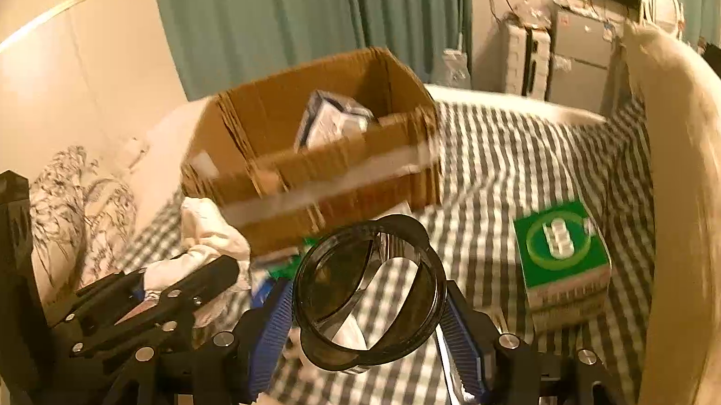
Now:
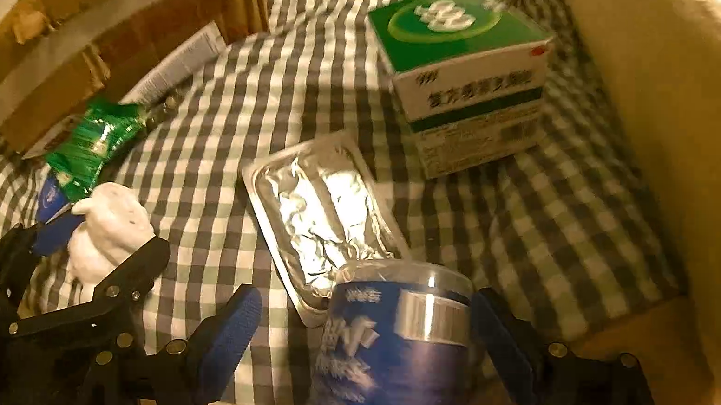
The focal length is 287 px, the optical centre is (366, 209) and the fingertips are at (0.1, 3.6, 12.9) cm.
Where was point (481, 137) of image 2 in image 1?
[570, 312]
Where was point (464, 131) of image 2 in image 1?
[559, 312]
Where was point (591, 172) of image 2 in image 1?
[628, 335]
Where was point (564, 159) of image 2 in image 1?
[614, 326]
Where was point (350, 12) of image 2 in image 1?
[496, 185]
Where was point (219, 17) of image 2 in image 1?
[409, 195]
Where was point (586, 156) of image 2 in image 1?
[629, 322]
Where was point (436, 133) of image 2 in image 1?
[543, 313]
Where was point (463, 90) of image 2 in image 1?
[560, 295]
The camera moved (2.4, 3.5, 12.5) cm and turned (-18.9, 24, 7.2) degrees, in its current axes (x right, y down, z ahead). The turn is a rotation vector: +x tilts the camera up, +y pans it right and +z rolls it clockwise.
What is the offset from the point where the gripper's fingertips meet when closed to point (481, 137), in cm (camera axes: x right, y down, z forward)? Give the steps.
Same point in image 1: (570, 312)
Lens distortion: too large to triangulate
Depth ~ 13.8 cm
Right of the camera ~ 6.0 cm
Down from the camera ~ -3.8 cm
Offset = (right, down, depth) - fingertips = (6.0, -3.8, 13.8) - (0.1, 3.6, 12.9) = (5.9, -7.4, 0.9) cm
Between the fingers? no
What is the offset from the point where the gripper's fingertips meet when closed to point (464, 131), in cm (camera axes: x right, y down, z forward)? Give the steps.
Same point in image 1: (559, 312)
Lens distortion: too large to triangulate
Depth ~ 13.4 cm
Right of the camera ~ 4.9 cm
Down from the camera ~ -3.9 cm
Offset = (right, down, depth) - fingertips = (4.9, -3.9, 13.4) - (0.1, 3.6, 12.9) = (4.8, -7.5, 0.5) cm
Between the fingers? no
